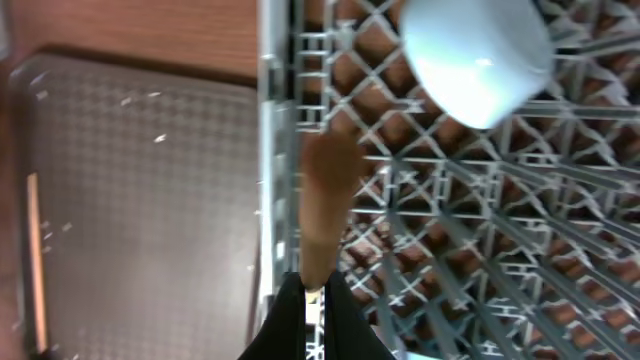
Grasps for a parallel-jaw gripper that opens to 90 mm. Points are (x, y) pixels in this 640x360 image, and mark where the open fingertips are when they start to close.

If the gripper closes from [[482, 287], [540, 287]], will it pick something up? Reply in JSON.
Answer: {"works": true}

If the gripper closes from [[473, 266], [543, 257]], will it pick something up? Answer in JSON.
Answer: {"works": false, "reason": "misses"}

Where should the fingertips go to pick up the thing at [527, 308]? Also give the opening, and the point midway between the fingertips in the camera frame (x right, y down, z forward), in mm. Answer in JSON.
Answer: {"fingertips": [[476, 294], [545, 284]], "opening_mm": 59, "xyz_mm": [175, 100, 290]}

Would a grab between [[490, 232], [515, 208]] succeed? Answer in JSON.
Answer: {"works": false, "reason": "slips"}

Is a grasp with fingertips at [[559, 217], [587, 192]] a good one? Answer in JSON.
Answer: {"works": false, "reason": "misses"}

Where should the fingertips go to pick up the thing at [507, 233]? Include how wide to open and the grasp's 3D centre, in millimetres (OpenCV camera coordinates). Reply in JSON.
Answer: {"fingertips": [[502, 247], [530, 218]], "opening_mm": 35, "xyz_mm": [178, 49, 287]}

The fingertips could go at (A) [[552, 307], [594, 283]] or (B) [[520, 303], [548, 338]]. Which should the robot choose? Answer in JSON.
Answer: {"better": "A", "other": "misses"}

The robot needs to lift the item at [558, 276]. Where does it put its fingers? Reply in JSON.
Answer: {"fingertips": [[545, 296], [599, 289]]}

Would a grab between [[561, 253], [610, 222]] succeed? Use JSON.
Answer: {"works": true}

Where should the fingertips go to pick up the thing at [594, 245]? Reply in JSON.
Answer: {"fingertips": [[559, 244], [612, 232]]}

